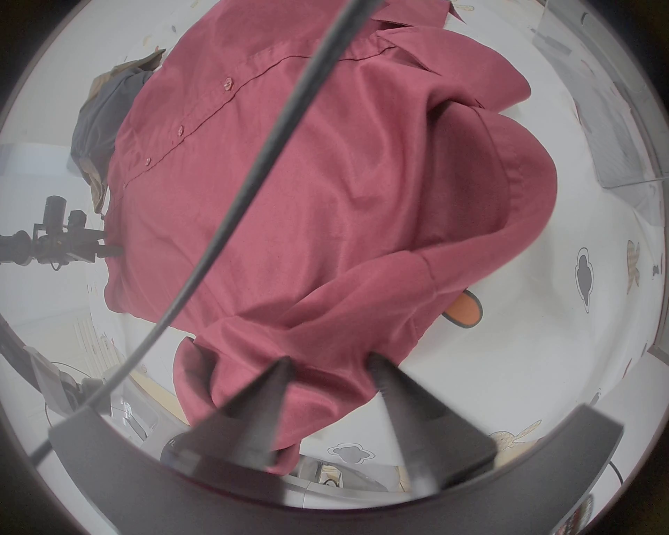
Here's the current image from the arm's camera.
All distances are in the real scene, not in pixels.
the spot at (489, 324) ↔ the spot at (261, 235) distance:
0.157 meters
the spot at (434, 371) ↔ the spot at (237, 264) distance:
0.154 meters
the spot at (365, 157) ↔ the spot at (223, 280) distance:
0.127 meters
distance camera to the spot at (237, 264):
0.121 meters
distant one of the spot at (223, 280), the spot at (434, 371):
The spot at (223, 280)
sensor-to-spot at (365, 157) distance:
0.089 meters
further back: the spot at (234, 292) or the spot at (489, 324):
The spot at (234, 292)
the spot at (261, 235) z distance from camera:
0.114 meters
